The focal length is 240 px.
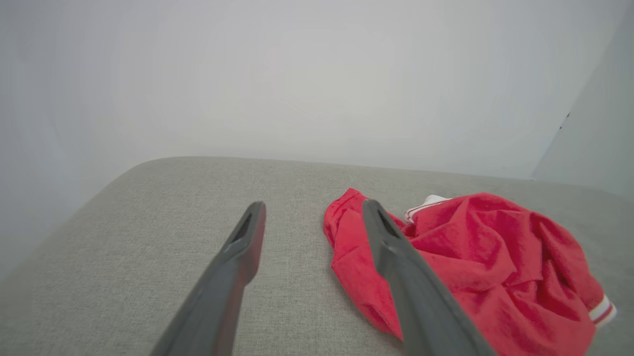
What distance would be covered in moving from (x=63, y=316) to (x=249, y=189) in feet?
0.82

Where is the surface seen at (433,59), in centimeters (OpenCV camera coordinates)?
(27.1, -30.2, 55.1)

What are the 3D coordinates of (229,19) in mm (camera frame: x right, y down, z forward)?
(-182, -357, 496)

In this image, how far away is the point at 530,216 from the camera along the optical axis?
0.21 meters

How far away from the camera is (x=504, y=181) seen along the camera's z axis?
496 millimetres

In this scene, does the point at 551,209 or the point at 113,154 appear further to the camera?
the point at 113,154

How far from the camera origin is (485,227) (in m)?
0.21

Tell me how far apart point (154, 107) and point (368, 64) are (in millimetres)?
531

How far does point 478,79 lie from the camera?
1.897 feet

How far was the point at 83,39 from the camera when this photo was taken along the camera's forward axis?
20.03 inches

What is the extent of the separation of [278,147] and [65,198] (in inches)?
26.67

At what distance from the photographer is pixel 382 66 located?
1.823ft

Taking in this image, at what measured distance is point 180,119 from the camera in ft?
1.99

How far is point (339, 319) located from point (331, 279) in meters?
0.04

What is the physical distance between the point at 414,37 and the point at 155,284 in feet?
2.11

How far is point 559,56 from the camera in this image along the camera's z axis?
0.55 meters

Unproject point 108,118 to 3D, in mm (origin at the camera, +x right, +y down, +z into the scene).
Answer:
(-540, -183, 608)

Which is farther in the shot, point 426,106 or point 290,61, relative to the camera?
point 426,106

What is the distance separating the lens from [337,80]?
569mm

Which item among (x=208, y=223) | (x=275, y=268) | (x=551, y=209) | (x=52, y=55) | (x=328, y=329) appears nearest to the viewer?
(x=328, y=329)

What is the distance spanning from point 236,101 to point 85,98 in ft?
1.26

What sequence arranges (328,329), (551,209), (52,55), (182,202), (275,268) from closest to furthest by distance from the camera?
(328,329) → (275,268) → (182,202) → (551,209) → (52,55)

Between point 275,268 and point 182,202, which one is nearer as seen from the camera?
point 275,268
